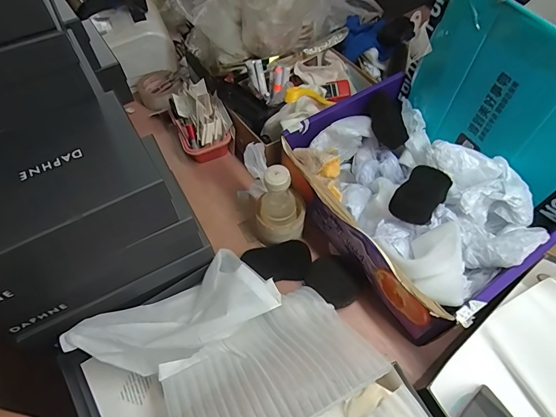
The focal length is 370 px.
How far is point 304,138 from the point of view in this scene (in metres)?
0.67

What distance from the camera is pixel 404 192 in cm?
55.4

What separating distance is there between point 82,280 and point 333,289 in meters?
0.38

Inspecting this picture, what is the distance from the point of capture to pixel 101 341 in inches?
19.47

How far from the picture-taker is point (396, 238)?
54.5 cm

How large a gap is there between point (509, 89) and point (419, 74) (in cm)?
18.2

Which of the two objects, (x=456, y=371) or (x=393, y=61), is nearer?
(x=456, y=371)

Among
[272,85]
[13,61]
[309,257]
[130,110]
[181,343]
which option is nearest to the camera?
[13,61]

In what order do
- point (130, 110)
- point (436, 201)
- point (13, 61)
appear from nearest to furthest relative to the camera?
1. point (13, 61)
2. point (436, 201)
3. point (130, 110)

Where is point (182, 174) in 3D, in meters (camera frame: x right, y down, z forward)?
(-0.214, -0.077, 0.828)

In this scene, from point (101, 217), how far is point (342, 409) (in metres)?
0.42

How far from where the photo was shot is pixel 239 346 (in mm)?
533

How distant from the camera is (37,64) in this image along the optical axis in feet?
1.37

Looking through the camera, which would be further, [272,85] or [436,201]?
[272,85]

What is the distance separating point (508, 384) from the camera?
0.57 m

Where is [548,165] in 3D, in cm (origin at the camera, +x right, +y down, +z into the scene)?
(41.5, -6.7, 56.6)

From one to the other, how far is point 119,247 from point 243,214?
0.961 feet

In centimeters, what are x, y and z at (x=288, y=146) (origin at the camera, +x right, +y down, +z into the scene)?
(1.8, -10.8, 64.1)

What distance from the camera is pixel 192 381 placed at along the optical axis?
51.3 centimetres

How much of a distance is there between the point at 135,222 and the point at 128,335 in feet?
0.55

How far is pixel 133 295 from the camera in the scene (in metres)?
0.58

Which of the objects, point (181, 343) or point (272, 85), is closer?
point (181, 343)

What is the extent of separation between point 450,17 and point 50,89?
0.60 metres
